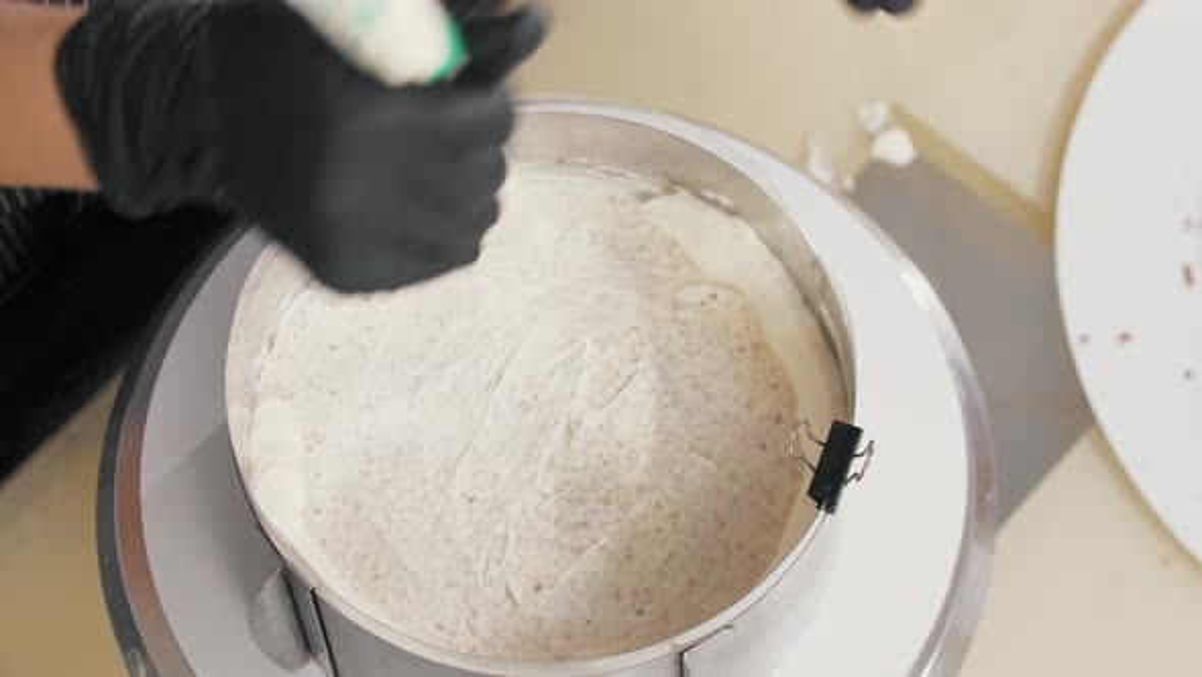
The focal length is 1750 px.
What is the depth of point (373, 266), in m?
0.504
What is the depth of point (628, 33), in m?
0.808
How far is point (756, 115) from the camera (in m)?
0.786
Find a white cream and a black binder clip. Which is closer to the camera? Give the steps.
White cream: at (551, 425), depth ≈ 62.7 cm
Black binder clip: at (832, 461), depth ≈ 54.8 cm
Compare the depths: 54.8 < 62.7
Answer: black binder clip
